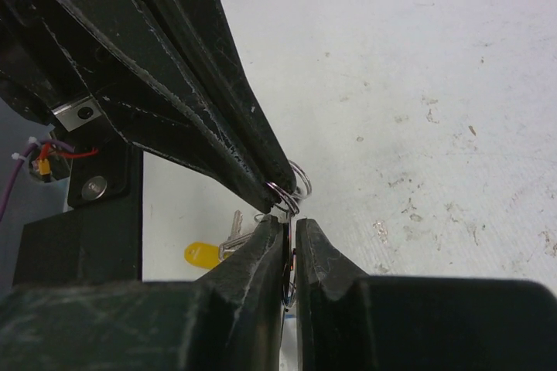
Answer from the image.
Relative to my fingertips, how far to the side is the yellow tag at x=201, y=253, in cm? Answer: left: 8.6 centimetres
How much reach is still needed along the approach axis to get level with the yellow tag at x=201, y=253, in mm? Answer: 72 millimetres
